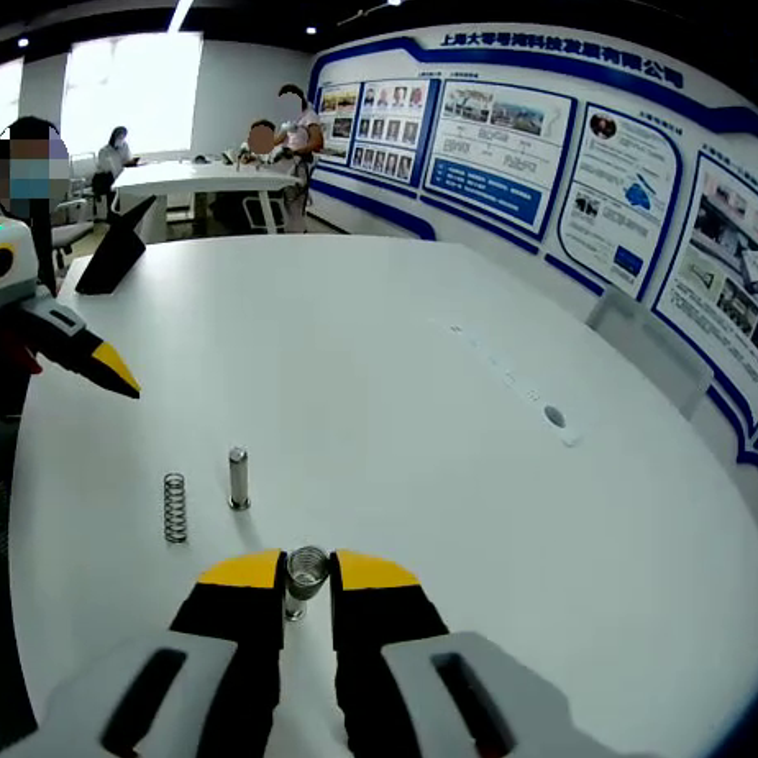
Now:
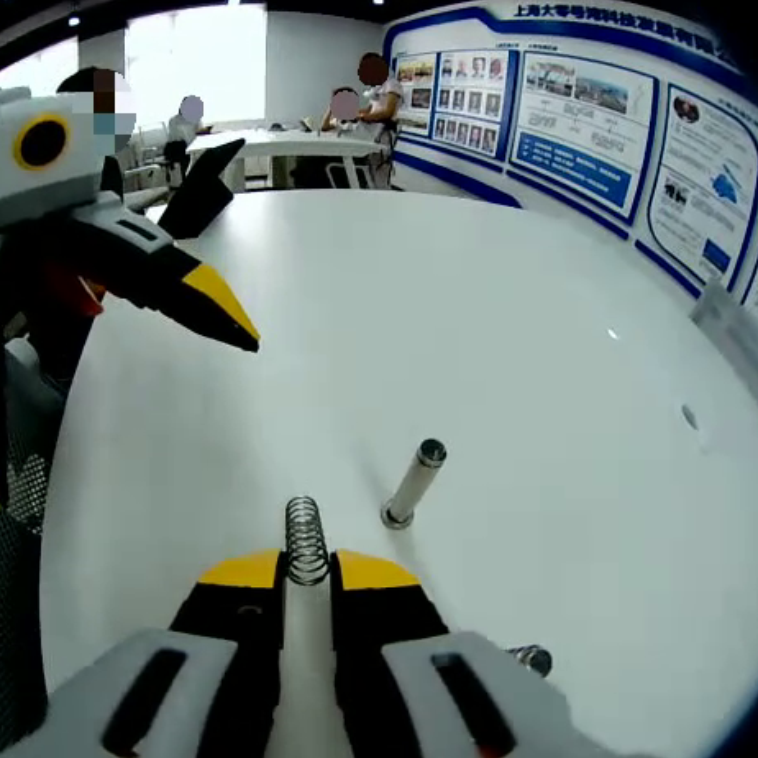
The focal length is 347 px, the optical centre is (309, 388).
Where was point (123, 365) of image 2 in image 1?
[61, 405]
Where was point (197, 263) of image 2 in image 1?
[101, 341]
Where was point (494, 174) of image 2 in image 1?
[408, 200]
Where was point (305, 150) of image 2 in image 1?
[224, 186]
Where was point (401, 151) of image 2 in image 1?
[319, 180]
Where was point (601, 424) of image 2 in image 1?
[441, 430]
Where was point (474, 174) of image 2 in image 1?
[389, 200]
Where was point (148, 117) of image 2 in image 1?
[80, 147]
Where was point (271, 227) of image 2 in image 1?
[181, 279]
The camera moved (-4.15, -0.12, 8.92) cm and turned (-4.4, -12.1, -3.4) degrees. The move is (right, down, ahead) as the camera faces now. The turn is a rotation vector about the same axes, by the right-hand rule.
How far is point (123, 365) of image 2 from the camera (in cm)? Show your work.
In image 1: (61, 405)
Lens distortion: too large to triangulate
Estimated depth ≈ 23.4 cm
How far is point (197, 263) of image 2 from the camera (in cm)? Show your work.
In image 1: (101, 341)
Lens distortion: too large to triangulate
Estimated depth ≈ 15.8 cm
